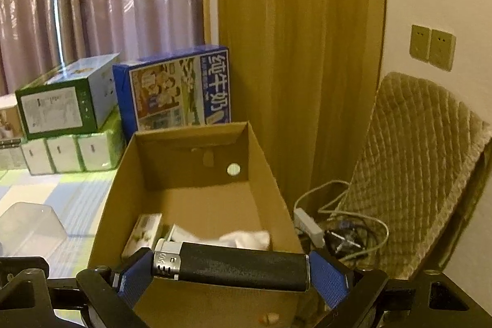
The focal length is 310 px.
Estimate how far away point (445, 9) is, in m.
0.50
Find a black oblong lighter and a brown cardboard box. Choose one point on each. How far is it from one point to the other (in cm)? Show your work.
Black oblong lighter: at (192, 263), depth ≈ 13.4 cm
Brown cardboard box: at (171, 171), depth ≈ 58.4 cm
Gap in the image plane ≈ 11.0 cm
Depth gap = 58.4 - 13.4 = 45.0 cm
Total distance = √(gap in the image plane² + depth gap²) = √(11.0² + 45.0²) = 46.3 cm
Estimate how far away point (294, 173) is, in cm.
101.6
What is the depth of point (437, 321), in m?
0.06
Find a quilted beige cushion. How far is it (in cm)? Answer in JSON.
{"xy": [424, 144], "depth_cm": 60.9}
